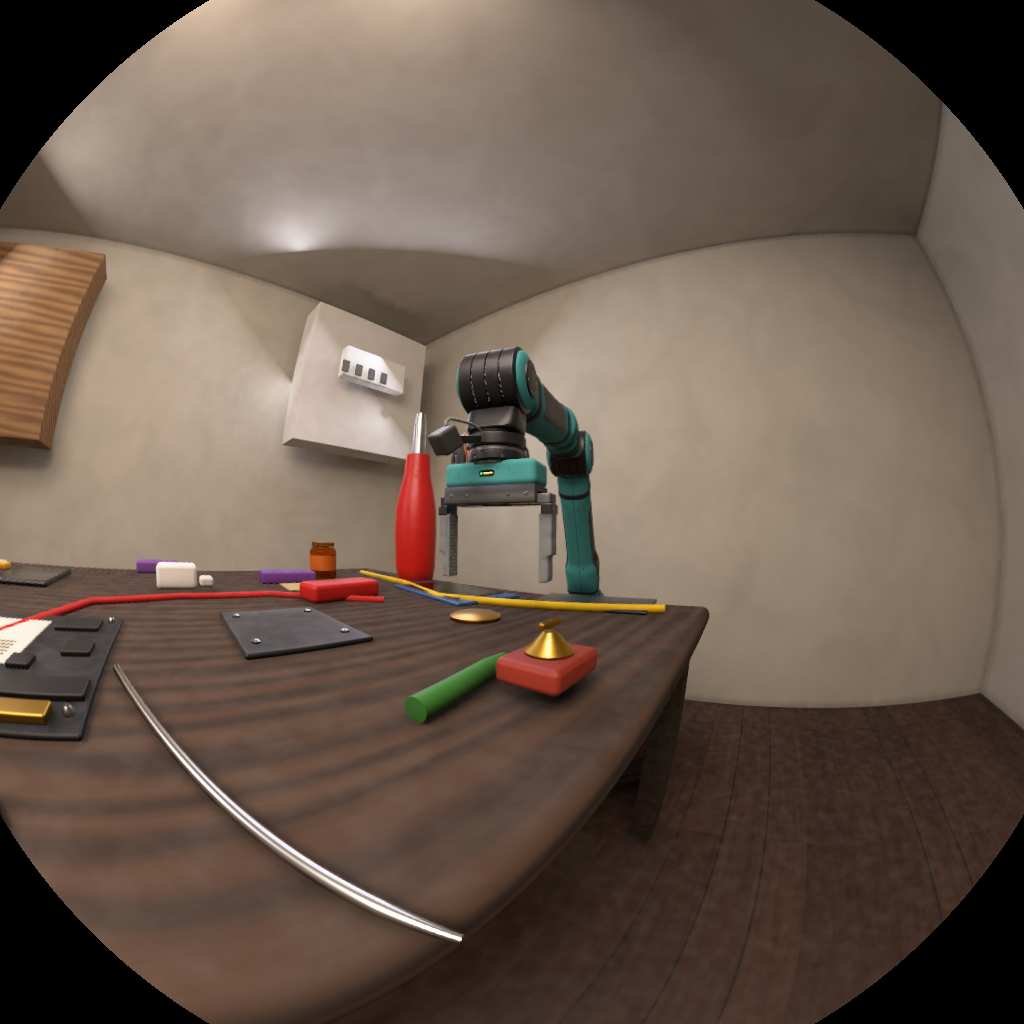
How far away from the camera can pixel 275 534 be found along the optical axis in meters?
2.044

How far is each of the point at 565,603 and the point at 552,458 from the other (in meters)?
0.362

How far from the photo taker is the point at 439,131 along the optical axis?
0.949m

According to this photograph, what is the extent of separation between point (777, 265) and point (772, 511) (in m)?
1.481

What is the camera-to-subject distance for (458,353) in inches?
111.65

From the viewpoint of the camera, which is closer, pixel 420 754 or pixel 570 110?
pixel 420 754

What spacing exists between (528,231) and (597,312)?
2.308ft

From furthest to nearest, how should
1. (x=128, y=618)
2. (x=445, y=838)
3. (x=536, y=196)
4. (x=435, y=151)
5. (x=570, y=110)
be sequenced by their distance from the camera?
(x=536, y=196) > (x=435, y=151) > (x=570, y=110) > (x=128, y=618) > (x=445, y=838)

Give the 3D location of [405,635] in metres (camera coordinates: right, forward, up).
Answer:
(-0.188, 0.588, -0.218)

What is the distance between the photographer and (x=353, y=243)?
1.671m

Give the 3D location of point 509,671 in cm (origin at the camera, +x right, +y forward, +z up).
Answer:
(-0.3, 34.7, -16.5)

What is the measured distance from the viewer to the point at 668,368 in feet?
5.885

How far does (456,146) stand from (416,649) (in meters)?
2.026

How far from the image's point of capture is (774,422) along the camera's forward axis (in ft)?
4.720

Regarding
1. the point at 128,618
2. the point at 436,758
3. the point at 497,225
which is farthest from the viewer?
the point at 497,225

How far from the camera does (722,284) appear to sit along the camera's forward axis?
61.73 inches

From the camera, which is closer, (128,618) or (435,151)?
(128,618)

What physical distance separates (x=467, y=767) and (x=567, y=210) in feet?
7.584

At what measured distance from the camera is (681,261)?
171.3cm

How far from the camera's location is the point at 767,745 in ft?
3.311

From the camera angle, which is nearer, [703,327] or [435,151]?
[435,151]

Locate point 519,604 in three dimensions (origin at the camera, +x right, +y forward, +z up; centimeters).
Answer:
(1.9, 86.5, -22.8)

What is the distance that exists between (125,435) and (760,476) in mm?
3517
